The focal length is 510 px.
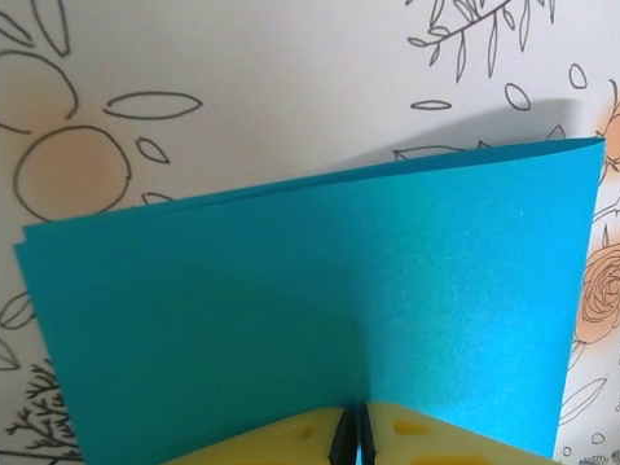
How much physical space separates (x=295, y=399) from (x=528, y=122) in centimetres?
6.4

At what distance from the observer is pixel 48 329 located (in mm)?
65

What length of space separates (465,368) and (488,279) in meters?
0.02

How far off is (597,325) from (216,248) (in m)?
0.10

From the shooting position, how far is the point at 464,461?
2.65 inches

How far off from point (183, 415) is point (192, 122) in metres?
0.04

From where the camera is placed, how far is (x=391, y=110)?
0.253 ft

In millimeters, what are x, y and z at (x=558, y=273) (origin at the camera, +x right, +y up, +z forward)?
(49, -8, 96)

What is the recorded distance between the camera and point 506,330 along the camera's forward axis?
0.10 metres

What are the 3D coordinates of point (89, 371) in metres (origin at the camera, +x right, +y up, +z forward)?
(-0.029, -0.018, 0.068)

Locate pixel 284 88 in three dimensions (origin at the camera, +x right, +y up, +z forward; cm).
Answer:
(-0.3, 2.0, 6.9)

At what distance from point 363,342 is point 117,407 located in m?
0.04

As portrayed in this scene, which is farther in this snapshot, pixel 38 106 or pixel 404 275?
pixel 404 275

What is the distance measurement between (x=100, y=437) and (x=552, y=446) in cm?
10.0

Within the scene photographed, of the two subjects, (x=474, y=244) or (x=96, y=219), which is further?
(x=474, y=244)

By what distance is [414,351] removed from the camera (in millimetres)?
89

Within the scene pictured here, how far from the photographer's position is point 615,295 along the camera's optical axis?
0.12 m

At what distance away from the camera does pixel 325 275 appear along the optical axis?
7.8 centimetres

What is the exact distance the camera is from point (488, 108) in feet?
0.28

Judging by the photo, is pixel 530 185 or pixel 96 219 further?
pixel 530 185

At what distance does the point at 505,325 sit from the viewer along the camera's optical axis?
0.10 metres
